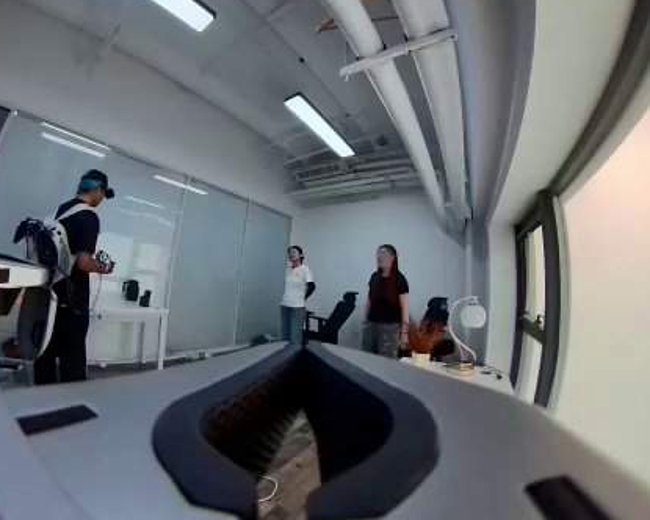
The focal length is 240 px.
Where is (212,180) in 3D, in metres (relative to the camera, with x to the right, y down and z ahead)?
(-1.622, -1.117, 3.067)

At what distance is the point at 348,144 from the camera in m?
2.650

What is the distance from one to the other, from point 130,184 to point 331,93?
2.642m

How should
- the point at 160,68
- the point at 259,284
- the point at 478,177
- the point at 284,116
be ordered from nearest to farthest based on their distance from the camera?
the point at 478,177, the point at 160,68, the point at 284,116, the point at 259,284

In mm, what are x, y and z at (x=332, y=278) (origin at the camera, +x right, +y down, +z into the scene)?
(138, 318, 4176)

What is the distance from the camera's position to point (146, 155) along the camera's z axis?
7.413ft

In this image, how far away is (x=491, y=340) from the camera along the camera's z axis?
201.6 centimetres

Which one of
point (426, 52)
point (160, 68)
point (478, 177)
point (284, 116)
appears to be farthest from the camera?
point (284, 116)

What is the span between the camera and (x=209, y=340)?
124.04 inches

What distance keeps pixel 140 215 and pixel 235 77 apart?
2043 millimetres

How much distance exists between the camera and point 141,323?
2.326 meters

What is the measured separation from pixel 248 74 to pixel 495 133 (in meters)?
2.657

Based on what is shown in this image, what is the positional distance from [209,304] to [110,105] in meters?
2.877

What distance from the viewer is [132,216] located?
7.314ft

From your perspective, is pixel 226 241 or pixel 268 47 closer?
pixel 268 47

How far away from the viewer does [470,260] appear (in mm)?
2689

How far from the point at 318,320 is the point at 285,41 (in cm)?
320.8

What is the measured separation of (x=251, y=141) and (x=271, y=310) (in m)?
3.006

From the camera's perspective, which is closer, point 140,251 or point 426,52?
point 426,52

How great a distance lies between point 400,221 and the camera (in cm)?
368.2

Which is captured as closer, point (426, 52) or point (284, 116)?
point (426, 52)

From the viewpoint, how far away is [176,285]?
2727 millimetres

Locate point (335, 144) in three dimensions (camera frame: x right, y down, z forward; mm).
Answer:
(144, -1375, 2641)
